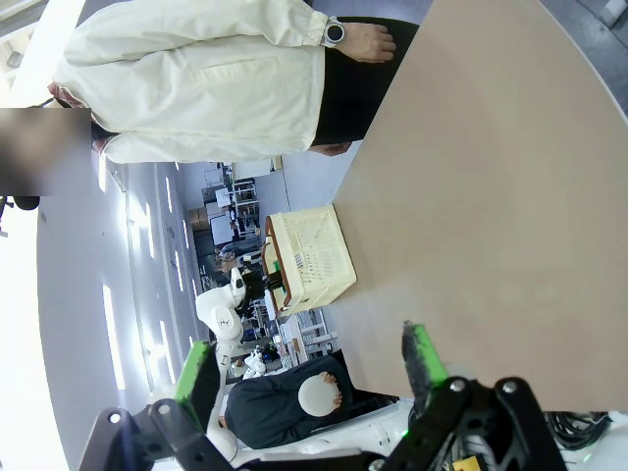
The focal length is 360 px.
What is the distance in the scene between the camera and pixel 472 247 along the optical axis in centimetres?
49.9

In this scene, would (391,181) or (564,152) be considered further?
(391,181)

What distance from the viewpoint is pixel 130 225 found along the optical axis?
14.344 feet

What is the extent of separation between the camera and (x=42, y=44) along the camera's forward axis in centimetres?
227.0

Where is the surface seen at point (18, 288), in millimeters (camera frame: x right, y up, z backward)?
(-1992, -296, -1761)

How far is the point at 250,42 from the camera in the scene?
0.62 meters

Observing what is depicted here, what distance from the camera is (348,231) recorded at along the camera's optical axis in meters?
0.99

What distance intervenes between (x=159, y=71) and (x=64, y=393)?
2.35 meters

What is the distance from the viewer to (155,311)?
4.29m

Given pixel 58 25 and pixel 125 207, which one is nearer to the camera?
pixel 58 25

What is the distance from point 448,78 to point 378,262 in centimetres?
48.5

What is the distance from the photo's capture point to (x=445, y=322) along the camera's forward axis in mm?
603

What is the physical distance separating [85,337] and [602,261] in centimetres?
321.3

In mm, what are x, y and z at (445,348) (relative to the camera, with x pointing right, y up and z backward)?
(251, -197, -617)

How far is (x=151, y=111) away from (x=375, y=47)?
0.49 metres

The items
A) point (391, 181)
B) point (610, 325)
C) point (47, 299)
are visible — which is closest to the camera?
point (610, 325)

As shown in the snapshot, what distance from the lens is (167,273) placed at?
4.60 metres

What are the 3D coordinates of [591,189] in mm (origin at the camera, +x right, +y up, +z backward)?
(288, 57, -282)

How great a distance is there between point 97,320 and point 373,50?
127.11 inches

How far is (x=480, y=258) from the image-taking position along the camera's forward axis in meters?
0.48

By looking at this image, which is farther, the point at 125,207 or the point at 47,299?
the point at 125,207

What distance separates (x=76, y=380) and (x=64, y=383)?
0.576 ft

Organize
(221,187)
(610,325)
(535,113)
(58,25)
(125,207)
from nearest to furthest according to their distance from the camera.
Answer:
(610,325)
(535,113)
(58,25)
(125,207)
(221,187)
